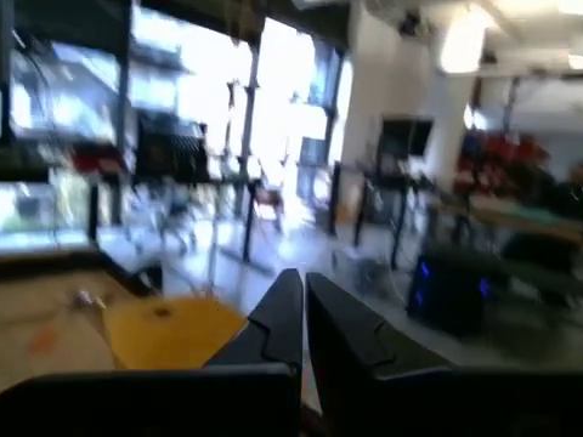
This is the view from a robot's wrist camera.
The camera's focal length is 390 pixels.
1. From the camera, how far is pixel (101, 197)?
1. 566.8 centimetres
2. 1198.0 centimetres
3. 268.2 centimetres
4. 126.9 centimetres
3. 268.2 centimetres
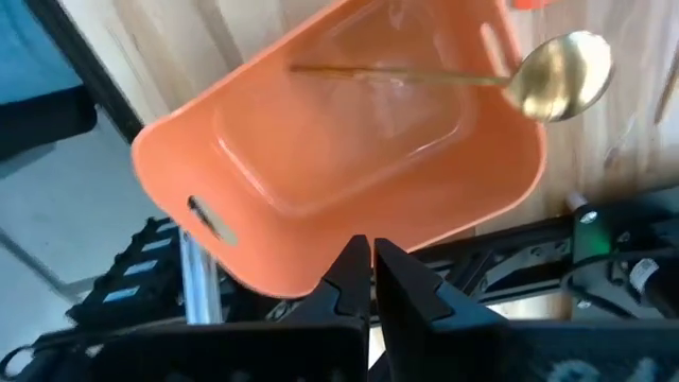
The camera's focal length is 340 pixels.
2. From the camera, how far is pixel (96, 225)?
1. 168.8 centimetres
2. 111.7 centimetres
2. 111.7 centimetres
